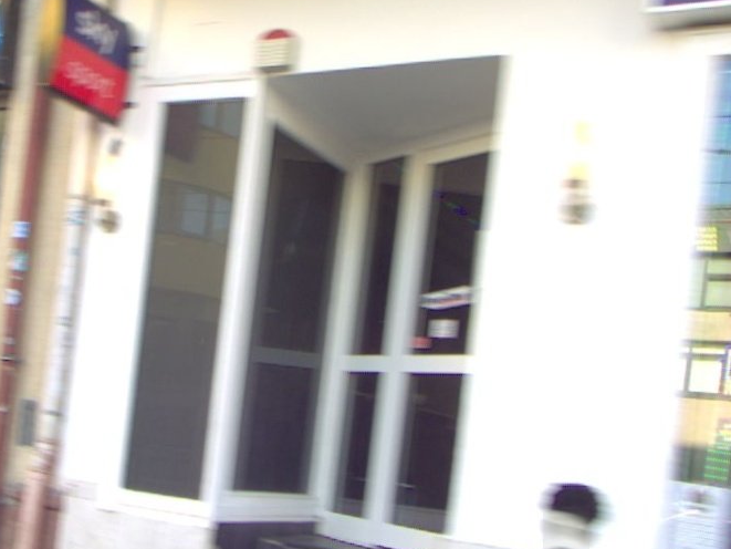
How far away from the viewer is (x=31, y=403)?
246 inches

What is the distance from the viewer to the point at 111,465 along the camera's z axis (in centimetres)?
593

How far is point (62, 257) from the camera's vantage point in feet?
20.7

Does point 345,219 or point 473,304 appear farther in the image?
point 345,219

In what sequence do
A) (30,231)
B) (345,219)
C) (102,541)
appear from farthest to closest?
(345,219), (30,231), (102,541)

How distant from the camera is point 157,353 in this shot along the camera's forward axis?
5.94 m

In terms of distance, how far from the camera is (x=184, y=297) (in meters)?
5.91

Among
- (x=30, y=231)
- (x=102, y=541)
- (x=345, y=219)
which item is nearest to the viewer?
(x=102, y=541)

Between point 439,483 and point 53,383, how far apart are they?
252cm

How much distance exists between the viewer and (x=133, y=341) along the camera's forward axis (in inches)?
237

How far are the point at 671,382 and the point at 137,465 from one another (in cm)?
274

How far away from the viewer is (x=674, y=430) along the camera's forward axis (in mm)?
4860

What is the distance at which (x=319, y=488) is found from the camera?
685 cm

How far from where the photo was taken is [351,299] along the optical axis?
23.2ft

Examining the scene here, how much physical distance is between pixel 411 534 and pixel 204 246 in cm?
234

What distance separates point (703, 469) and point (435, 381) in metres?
1.74

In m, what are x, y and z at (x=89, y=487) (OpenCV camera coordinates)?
(-1.57, 1.15, 6.00)

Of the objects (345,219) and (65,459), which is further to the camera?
(345,219)

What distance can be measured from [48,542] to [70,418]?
0.71 m

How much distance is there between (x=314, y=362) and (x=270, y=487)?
35.6 inches

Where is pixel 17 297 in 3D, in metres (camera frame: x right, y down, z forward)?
(-2.03, 0.10, 6.22)

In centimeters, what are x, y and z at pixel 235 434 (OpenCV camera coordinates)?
(-69, 81, 578)
